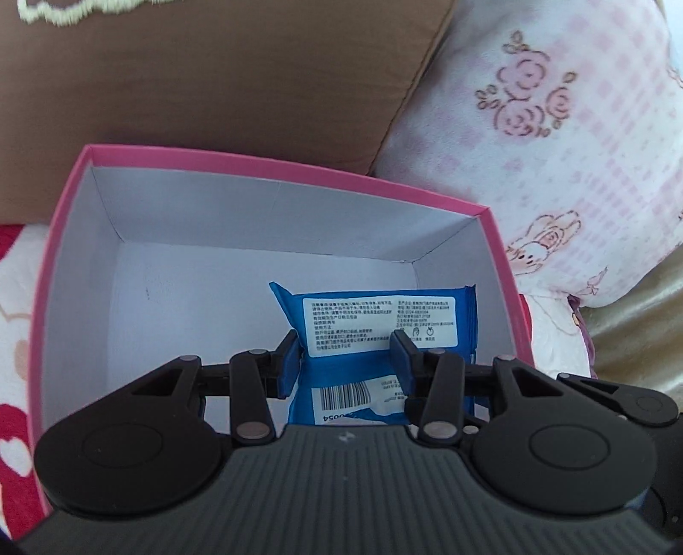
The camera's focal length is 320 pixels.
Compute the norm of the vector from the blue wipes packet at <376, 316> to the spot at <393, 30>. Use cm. That's roughly 15.3cm.
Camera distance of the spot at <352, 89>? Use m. Approximately 0.161m.
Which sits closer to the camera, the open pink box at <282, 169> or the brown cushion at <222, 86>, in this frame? That would be the brown cushion.
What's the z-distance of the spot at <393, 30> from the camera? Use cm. It's about 13.6cm away.
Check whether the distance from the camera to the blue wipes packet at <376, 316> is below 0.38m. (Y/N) Y.
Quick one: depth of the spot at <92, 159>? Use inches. 5.0in from the camera.
